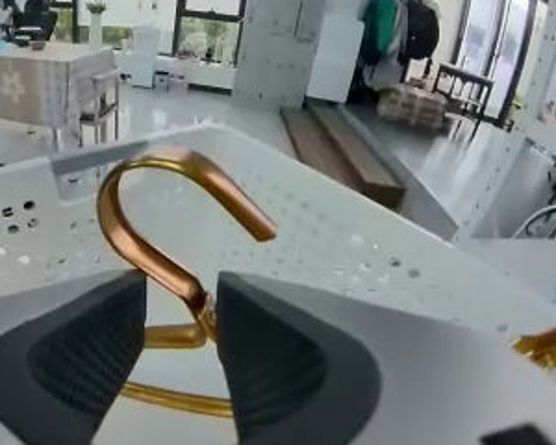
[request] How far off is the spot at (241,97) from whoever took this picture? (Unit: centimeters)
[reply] 308.6 cm
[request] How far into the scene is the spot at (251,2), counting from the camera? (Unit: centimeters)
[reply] 238.7 cm
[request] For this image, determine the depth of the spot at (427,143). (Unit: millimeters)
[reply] 2485 mm
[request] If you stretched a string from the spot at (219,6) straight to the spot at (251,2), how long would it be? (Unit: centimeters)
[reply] 68.9 cm
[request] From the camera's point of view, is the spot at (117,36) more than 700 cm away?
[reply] no
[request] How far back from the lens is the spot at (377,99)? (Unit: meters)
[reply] 3.123 m
